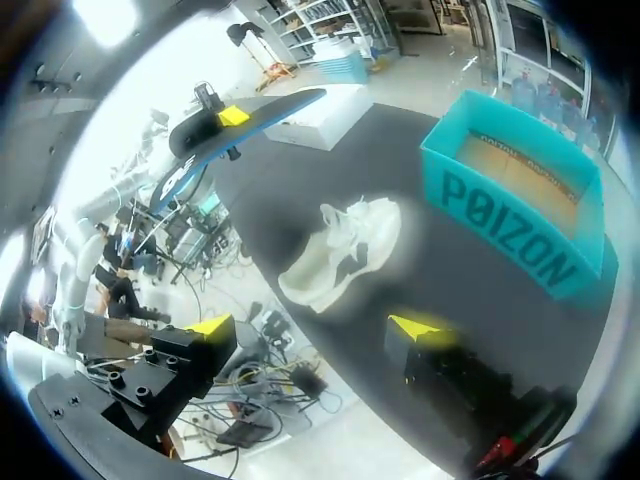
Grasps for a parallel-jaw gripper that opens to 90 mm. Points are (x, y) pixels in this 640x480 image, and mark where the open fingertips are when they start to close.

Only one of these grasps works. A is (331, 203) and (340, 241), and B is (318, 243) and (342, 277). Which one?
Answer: A

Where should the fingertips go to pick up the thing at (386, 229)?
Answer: [[322, 225], [340, 207]]

